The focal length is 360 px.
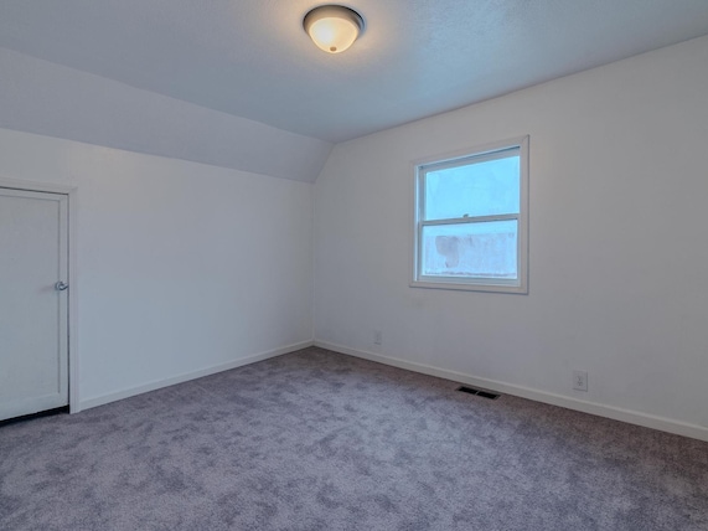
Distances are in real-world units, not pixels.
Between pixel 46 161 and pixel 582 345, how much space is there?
13.7 feet

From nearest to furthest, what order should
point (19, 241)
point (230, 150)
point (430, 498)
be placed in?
point (430, 498)
point (19, 241)
point (230, 150)

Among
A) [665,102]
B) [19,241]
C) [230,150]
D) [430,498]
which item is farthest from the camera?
[230,150]

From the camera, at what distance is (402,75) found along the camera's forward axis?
8.41ft

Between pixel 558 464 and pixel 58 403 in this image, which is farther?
pixel 58 403

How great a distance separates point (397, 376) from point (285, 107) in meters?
2.68

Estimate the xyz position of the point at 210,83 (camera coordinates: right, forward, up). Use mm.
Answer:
(-1064, 2692, 1349)

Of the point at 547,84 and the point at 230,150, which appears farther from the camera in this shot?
the point at 230,150

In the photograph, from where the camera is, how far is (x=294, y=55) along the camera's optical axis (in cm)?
230

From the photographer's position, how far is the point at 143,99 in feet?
9.35

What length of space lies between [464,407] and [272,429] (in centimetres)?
143

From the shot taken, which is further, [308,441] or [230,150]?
[230,150]

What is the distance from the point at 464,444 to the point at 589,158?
2.18 meters

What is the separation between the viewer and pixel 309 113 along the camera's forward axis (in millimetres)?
3305

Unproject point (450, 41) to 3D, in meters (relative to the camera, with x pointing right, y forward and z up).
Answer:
(0.59, 2.15, 1.36)

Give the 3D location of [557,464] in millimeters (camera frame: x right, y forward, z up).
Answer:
(1137, 1953, -1112)

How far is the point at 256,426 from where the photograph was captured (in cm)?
250

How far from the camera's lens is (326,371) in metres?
3.62

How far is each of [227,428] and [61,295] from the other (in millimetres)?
1660

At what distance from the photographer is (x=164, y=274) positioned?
3321mm

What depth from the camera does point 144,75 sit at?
257cm

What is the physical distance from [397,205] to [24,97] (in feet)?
9.79

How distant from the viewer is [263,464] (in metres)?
2.04
